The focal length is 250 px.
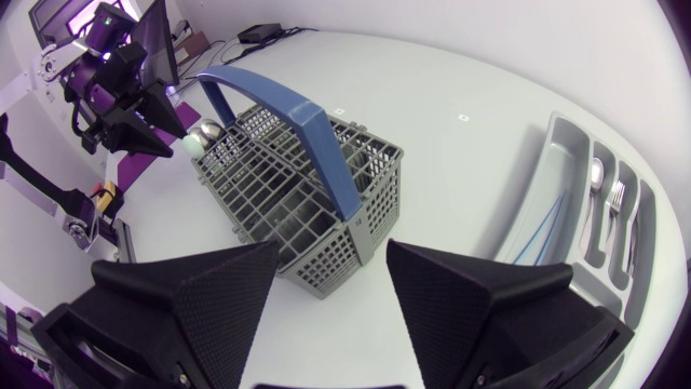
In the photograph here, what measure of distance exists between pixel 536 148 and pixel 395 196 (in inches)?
11.46

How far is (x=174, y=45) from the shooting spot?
3.275ft

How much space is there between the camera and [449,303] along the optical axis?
0.195 feet

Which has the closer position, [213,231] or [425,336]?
[425,336]

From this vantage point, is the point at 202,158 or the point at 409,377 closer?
the point at 409,377

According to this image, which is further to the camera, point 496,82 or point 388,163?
point 496,82

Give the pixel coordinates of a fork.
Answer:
[617, 202]

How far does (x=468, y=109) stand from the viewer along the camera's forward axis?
0.396 meters

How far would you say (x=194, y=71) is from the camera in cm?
96.0

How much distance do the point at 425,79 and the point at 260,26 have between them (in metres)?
0.889

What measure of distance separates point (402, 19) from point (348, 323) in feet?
2.419

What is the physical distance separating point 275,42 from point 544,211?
1.026 m

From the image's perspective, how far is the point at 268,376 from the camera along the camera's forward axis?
209mm

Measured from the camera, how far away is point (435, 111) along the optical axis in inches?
16.06

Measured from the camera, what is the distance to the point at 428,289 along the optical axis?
2.85 inches

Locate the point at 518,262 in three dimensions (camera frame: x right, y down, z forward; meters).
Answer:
(0.217, 0.094, 0.220)

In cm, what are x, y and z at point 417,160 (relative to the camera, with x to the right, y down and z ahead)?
(12.2, -3.2, 35.1)

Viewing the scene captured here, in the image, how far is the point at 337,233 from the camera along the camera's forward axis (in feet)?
0.601
